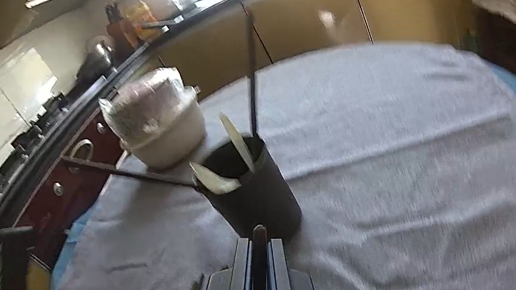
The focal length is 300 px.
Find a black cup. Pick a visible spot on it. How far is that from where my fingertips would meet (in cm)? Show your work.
Where the fingertips would meet: at (258, 250), depth ≈ 12.9 cm
Black cup: at (263, 200), depth ≈ 26.7 cm
Forward = object depth - fingertip depth = 26.7 - 12.9 = 13.8 cm
Right of the fingertips ≈ 0.5 cm
Down from the fingertips ≈ -0.9 cm
Straight-line distance = √(forward² + right² + down²) = √(13.8² + 0.5² + (-0.9)²) = 13.8 cm
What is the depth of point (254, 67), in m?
1.152
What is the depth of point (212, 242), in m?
0.353
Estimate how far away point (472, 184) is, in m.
0.237
